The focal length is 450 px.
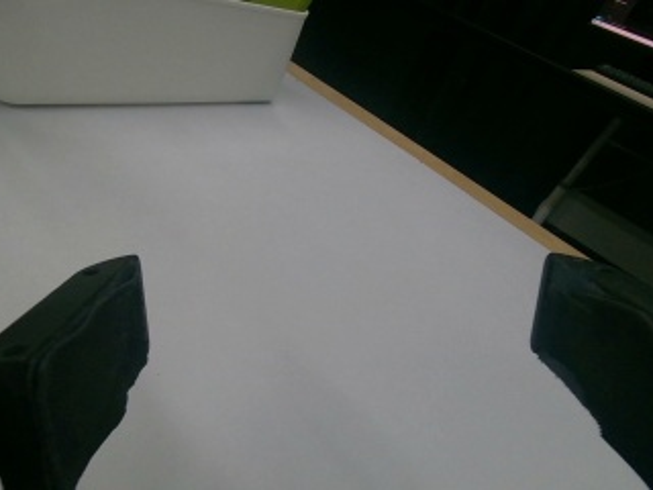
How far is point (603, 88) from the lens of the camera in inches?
40.05

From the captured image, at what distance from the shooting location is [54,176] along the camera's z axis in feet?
0.851

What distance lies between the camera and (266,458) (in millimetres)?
178

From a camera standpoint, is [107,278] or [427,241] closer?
[107,278]

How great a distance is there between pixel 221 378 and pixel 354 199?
0.213 m

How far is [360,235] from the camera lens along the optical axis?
1.086 ft

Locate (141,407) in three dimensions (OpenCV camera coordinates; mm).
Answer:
(-74, 65, 174)

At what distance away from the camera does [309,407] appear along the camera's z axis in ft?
0.668

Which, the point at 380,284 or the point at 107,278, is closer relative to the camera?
the point at 107,278

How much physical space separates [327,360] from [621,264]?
1.719 m

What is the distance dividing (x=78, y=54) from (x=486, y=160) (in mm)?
1587

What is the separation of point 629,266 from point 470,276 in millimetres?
1561

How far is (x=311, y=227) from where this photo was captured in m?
0.316

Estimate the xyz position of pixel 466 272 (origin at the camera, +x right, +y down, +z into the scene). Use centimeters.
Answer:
(10.7, 2.1, 34.6)

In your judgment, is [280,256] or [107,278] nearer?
[107,278]

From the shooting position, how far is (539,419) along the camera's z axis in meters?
0.252

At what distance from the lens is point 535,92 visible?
1.514 m
